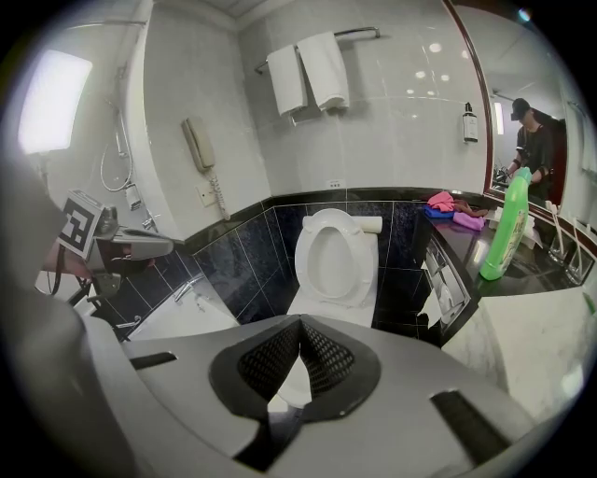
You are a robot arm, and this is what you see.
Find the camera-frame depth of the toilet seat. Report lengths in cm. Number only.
53.1
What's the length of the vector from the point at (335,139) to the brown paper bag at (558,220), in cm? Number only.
Brown paper bag not visible
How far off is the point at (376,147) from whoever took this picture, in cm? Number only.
49.9
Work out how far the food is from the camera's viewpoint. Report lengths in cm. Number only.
Not in the image
